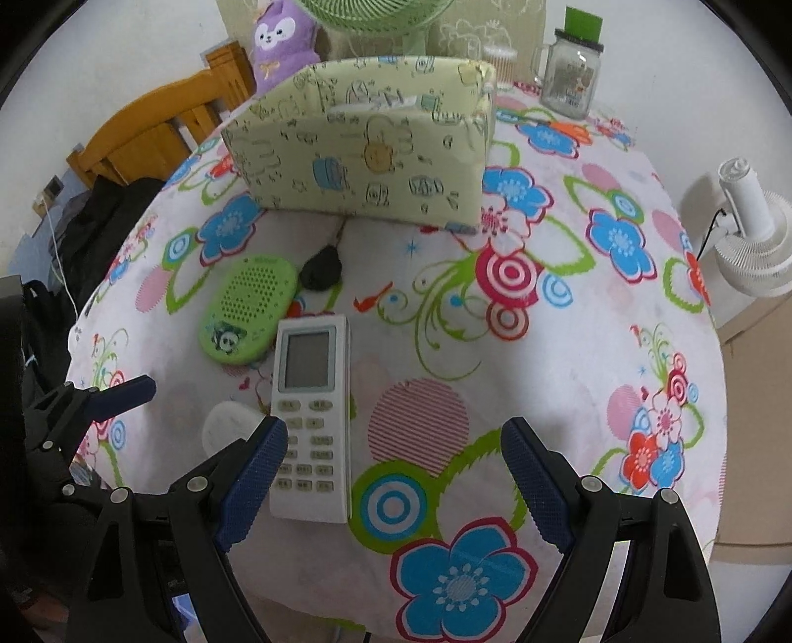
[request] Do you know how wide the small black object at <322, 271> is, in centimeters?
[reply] 3.5 centimetres
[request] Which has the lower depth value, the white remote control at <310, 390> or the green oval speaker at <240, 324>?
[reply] the white remote control
